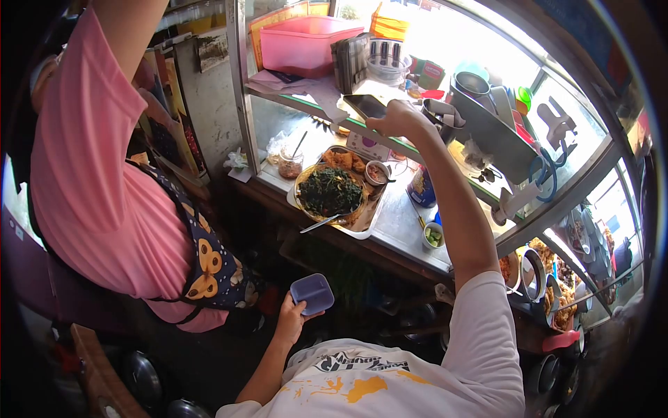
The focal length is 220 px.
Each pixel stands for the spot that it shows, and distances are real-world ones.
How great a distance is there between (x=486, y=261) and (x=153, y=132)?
1.056 meters

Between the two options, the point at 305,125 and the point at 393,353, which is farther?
the point at 305,125

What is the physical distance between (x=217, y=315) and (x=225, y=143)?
0.616 metres

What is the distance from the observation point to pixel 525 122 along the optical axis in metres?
0.399

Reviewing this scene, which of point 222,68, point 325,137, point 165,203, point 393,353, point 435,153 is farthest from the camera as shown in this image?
point 325,137

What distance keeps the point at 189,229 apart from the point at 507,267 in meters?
0.986

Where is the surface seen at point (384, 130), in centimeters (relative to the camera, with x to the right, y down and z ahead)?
(8.5, -11.7, 32.4)

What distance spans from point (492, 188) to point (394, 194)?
0.408 m

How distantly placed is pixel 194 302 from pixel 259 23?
678 millimetres

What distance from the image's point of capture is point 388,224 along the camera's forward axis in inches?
27.31

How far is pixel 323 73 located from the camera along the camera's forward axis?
437mm

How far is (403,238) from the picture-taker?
2.201 ft

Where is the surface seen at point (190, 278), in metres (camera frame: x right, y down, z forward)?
(-0.293, 0.155, 0.355)

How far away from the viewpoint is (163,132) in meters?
0.547

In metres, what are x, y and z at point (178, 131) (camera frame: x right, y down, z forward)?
(-0.476, -0.224, 0.510)

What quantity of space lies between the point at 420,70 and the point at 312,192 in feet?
1.681

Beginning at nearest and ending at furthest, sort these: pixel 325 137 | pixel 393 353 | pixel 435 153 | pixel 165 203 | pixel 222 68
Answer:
pixel 435 153 → pixel 165 203 → pixel 393 353 → pixel 222 68 → pixel 325 137

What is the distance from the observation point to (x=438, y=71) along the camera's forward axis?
492 mm

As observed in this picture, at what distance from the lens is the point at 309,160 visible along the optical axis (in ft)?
2.467

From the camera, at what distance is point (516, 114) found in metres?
0.395

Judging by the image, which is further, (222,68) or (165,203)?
(222,68)

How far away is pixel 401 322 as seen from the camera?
1096 mm

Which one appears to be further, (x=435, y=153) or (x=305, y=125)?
(x=305, y=125)
